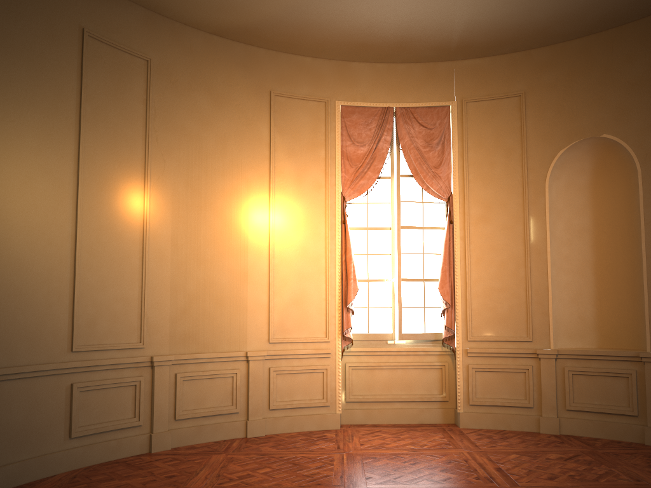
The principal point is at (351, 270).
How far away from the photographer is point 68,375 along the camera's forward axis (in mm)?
4684

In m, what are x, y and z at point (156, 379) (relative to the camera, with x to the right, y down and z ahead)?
(-1.84, 1.03, 5.31)

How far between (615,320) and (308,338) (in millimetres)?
3376

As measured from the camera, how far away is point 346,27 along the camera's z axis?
5.88 meters

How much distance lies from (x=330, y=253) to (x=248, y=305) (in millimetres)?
1121

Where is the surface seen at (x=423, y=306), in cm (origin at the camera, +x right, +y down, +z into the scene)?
(84, 43, 664)

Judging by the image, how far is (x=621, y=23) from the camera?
5848 millimetres

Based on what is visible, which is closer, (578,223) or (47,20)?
(47,20)

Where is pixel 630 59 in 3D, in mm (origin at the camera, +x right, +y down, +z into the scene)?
(2868, -2168, 5800)

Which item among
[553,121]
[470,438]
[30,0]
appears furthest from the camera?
[553,121]

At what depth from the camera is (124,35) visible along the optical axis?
17.4ft

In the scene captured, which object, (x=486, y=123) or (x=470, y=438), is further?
(x=486, y=123)

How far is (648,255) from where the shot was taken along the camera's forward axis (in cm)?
558

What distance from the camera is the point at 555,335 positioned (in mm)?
6132

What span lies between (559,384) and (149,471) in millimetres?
4132

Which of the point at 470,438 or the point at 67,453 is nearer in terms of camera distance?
the point at 67,453

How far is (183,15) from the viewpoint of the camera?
5.64 metres

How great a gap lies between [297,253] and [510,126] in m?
2.82

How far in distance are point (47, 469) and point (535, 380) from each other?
4720 mm

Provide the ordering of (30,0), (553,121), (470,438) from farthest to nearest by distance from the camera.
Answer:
(553,121) → (470,438) → (30,0)

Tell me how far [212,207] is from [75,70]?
5.72 feet

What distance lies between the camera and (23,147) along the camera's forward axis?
173 inches

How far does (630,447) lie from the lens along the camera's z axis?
17.6 ft
